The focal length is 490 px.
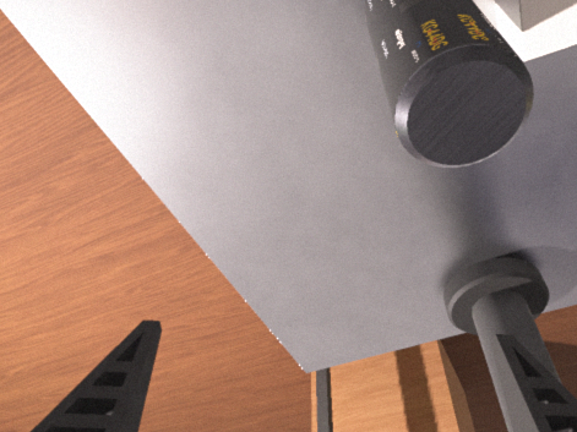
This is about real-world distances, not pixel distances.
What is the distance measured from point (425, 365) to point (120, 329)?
124.5cm

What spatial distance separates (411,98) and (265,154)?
18.7cm

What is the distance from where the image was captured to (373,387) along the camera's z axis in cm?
191.3

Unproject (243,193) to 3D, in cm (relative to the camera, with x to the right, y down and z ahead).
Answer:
(-3.5, -1.7, 38.6)

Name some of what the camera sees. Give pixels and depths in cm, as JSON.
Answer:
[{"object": "can", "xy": [444, 66], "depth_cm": 17.7}]

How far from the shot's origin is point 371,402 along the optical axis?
6.141 ft

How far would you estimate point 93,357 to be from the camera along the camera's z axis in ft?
7.188

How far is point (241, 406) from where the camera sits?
2454 millimetres

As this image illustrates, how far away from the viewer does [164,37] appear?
0.308 meters

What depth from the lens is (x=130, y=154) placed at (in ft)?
1.196

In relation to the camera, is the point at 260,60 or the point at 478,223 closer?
the point at 260,60

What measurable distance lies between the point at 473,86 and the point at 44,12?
0.838ft

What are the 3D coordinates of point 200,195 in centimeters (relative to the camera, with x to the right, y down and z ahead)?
(-6.9, -1.6, 38.8)

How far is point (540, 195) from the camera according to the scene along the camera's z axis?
380mm

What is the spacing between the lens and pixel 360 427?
5.966 feet

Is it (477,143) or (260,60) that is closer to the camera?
(477,143)

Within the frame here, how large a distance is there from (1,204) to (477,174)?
5.424ft
